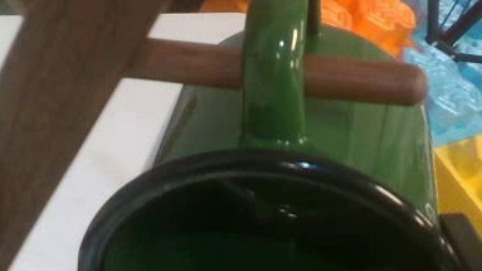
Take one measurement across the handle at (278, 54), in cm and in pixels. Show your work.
True span ≈ 1.1 cm
Edge pixels: (243, 52), (302, 56)
Span in the image = √((302 − 243)² + (56 − 52)²) = 59 px
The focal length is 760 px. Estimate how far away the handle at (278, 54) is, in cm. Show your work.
Depth = focal length × true span ÷ span in the image = 760 × 1.1 ÷ 59 = 14.2 cm
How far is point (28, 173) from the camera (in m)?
0.175
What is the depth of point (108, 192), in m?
0.487
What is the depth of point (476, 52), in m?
1.086
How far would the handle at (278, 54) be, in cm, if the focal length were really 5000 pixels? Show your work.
Depth = focal length × true span ÷ span in the image = 5000 × 1.1 ÷ 59 = 93.2 cm
